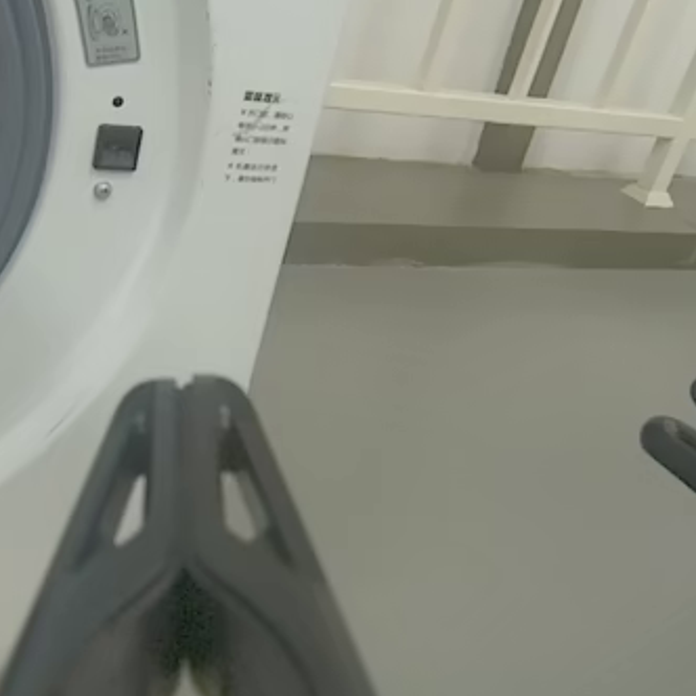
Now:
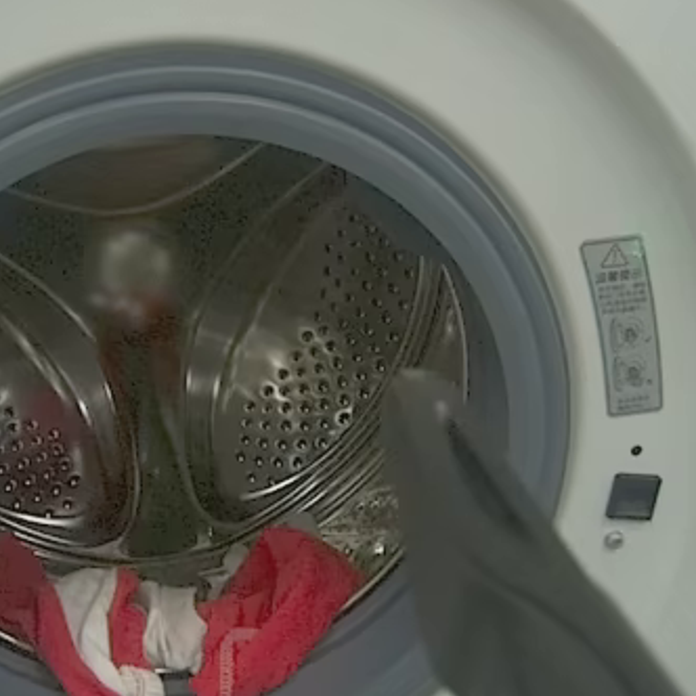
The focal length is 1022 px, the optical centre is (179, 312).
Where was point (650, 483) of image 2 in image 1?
[132, 134]
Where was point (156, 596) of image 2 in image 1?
out of view
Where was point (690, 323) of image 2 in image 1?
out of view
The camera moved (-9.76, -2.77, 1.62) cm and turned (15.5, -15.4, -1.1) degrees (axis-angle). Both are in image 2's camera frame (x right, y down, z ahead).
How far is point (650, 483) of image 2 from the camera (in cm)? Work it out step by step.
In image 1: (132, 134)
Lens distortion: small
Corrected for the turn = (132, 134) rotated by (-15.5, 15.4, 1.1) degrees = (412, 415)
Parallax in x = 412 − 650 = -238 px
Pixels from centre = 412 − 179 = 233 px
Depth = (focal length × move right − pixels from centre × move ahead) ÷ parallax = (1022 × (-9.76) − 233 × 1.62) ÷ (-238) = (-9974.72 − 377.46) ÷ (-238) = -10352.18 ÷ (-238) = 43.5 cm
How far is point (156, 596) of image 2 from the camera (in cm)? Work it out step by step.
In image 1: out of view, so can't triangulate
Estimated depth ≈ 53.1 cm
